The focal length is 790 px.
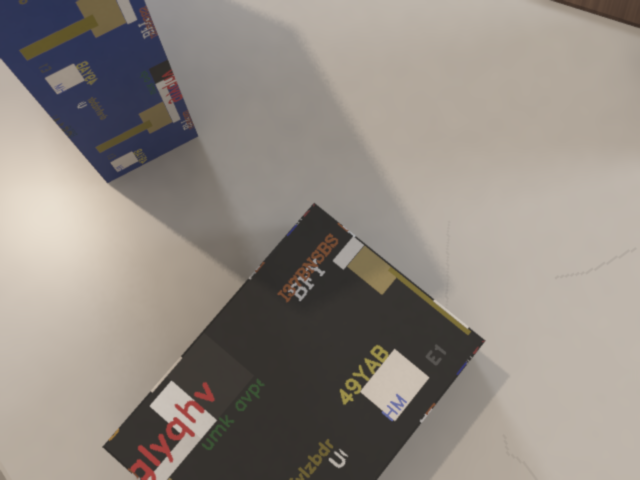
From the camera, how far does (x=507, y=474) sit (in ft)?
0.784

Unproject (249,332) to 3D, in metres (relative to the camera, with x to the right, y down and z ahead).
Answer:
(-0.020, 0.026, 0.222)

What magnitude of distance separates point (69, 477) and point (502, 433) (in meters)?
0.131

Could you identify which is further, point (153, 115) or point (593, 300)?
point (593, 300)

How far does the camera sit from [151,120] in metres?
0.233

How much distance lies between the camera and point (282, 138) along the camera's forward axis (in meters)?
0.263

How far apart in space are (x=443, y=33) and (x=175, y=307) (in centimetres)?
12.9

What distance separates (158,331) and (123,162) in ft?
0.178

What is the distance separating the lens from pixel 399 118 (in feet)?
0.868

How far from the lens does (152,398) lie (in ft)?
0.715

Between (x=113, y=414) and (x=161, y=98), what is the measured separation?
97 millimetres

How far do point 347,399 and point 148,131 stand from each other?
9.9 centimetres

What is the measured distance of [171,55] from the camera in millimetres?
269

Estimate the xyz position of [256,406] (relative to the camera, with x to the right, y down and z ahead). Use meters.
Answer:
(-0.017, 0.046, 0.218)

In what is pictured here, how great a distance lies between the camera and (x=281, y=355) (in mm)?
221

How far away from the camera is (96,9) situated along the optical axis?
17.2 centimetres

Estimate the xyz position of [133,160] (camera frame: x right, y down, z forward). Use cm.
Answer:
(-5.9, -2.5, 25.2)

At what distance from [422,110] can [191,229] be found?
0.283 ft

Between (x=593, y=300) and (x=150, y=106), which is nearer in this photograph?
(x=150, y=106)

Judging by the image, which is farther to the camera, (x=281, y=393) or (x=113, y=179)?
(x=113, y=179)

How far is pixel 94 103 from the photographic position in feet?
0.680
